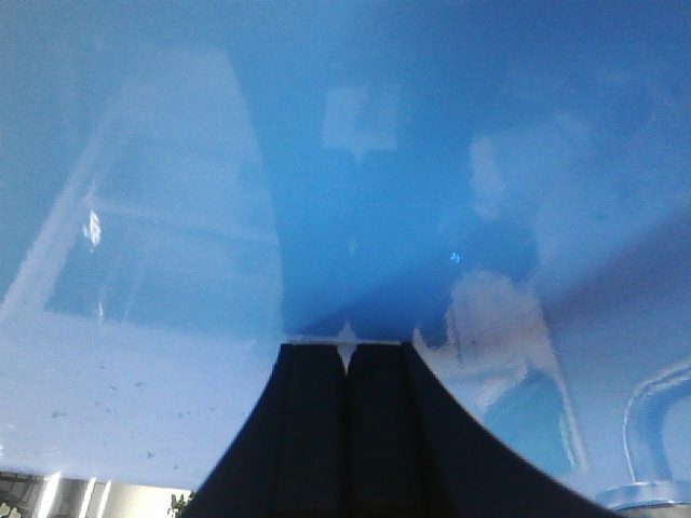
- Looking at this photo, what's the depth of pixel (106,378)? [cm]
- Close to 13.4 centimetres.
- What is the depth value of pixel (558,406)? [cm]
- I'd estimate 13.0 centimetres.
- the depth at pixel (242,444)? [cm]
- Estimated at 7.8 centimetres.
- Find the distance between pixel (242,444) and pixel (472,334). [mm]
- Approximately 58 millimetres.
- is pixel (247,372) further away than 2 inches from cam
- yep
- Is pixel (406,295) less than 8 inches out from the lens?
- yep
